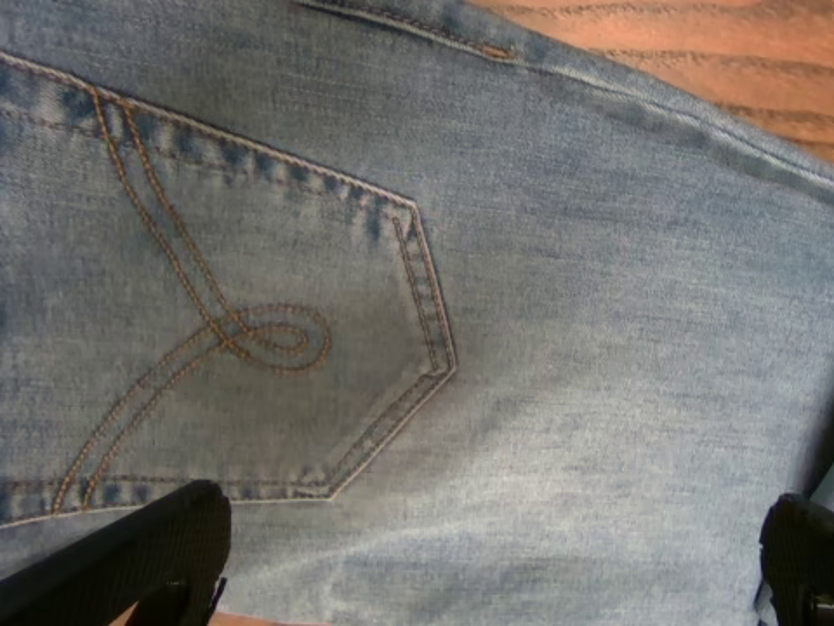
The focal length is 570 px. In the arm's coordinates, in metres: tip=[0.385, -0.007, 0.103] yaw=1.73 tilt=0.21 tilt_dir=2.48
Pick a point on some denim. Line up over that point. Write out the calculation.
Denim: at (384, 270)
Spot straight below the gripper: (450, 312)
Gap right in the image ~ -0.022 m
Gap up in the image ~ 0.016 m
Image right, in the arm's axes = (cos(yaw), sin(yaw)) = (cos(1.73), sin(1.73)) = (-0.159, 0.987)
Image up, in the arm's axes = (-sin(yaw), cos(yaw)) = (-0.987, -0.159)
Move = gap right * image right + gap up * image up = -0.022 * (-0.159, 0.987) + 0.016 * (-0.987, -0.159) = (-0.012, -0.024) m
Target = tip + move = (0.385, -0.007) + (-0.012, -0.024) = (0.373, -0.031) m
Distance to move = sqrt((-0.012)**2 + (-0.024)**2) = 0.027 m
Lined up to begin with (within 0.02 m)? 0.027 >= 0.02, so no
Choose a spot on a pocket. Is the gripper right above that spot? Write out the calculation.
Pocket: at (198, 336)
Spot straight below the gripper: (450, 312)
Gap right in the image ~ -0.085 m
Gap up in the image ~ -0.007 m
Image right, in the arm's axes = (cos(yaw), sin(yaw)) = (cos(1.73), sin(1.73)) = (-0.159, 0.987)
Image up, in the arm's axes = (-sin(yaw), cos(yaw)) = (-0.987, -0.159)
Move = gap right * image right + gap up * image up = -0.085 * (-0.159, 0.987) + (-0.007) * (-0.987, -0.159) = (0.020, -0.083) m
Target = tip + move = (0.385, -0.007) + (0.020, -0.083) = (0.405, -0.090) m
Distance to move = sqrt(0.020**2 + (-0.083)**2) = 0.085 m
Lined up (within 0.02 m)? 0.085 >= 0.02, so no
